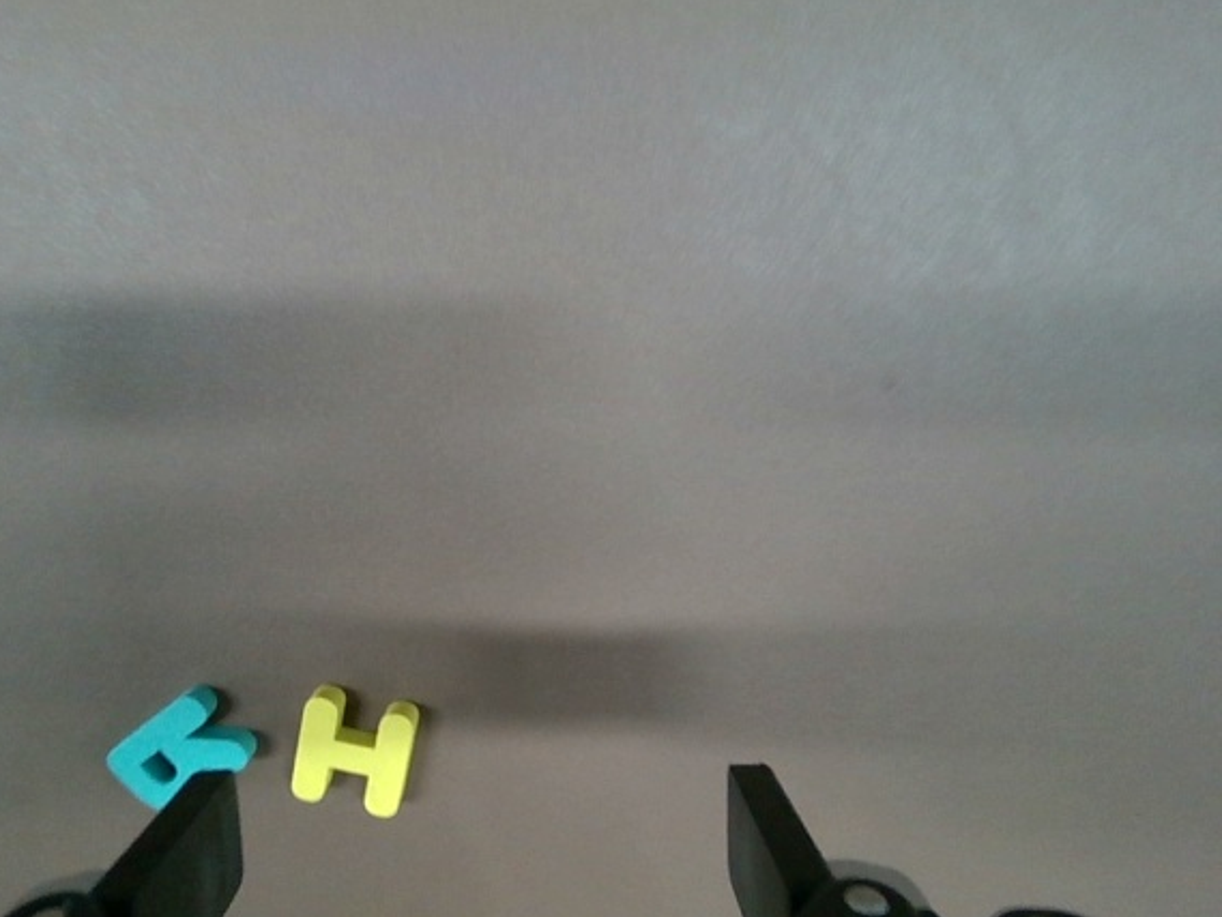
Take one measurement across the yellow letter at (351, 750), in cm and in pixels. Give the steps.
True span ≈ 3.0 cm
Endpoints: (299, 739), (409, 763)
Apparent span = √((409 - 299)² + (763 - 739)²) = 113 px
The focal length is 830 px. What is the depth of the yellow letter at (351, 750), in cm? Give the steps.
Depth = focal length · true span / apparent span = 830 · 3.0 / 113 = 22.0 cm
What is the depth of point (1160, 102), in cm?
18.5
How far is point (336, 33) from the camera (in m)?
0.19
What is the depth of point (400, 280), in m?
0.20
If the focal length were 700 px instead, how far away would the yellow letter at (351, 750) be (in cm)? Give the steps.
Depth = focal length · true span / apparent span = 700 · 3.0 / 113 = 18.6 cm
